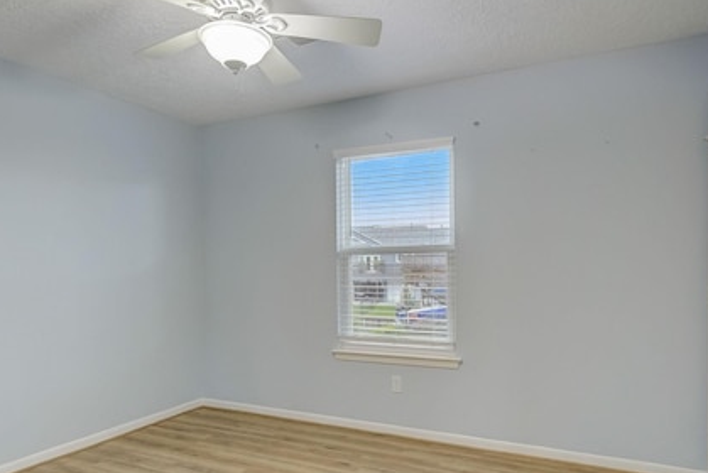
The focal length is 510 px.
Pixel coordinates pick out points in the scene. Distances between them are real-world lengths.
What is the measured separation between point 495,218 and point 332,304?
1.41 m

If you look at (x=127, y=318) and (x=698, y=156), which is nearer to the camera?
(x=698, y=156)

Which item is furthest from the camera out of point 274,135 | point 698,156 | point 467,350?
point 274,135

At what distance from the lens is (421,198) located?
3.73 metres

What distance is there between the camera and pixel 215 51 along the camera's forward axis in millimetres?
2086

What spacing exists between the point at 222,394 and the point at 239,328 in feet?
2.07

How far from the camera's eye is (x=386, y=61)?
326 cm

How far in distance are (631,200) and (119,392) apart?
12.4 feet

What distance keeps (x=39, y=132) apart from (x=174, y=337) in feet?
6.14

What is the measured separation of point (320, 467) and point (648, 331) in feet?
6.98

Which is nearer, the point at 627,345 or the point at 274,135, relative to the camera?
the point at 627,345

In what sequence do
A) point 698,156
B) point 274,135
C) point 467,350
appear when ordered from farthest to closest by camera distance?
1. point 274,135
2. point 467,350
3. point 698,156

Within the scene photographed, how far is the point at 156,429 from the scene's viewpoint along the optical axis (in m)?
3.83

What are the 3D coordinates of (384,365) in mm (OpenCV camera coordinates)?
(227, 975, 3748)

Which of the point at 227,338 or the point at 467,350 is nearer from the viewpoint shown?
the point at 467,350

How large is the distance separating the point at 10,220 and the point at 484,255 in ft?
9.97

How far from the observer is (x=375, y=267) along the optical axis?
3.88 metres

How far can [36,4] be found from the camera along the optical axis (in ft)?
8.29

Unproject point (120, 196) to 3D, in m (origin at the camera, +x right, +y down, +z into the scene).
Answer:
(-1.78, -0.29, 3.87)

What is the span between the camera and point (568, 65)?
328cm

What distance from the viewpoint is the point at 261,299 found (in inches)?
169

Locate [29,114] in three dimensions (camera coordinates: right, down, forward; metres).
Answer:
(-2.08, -0.78, 3.28)

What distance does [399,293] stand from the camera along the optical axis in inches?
149
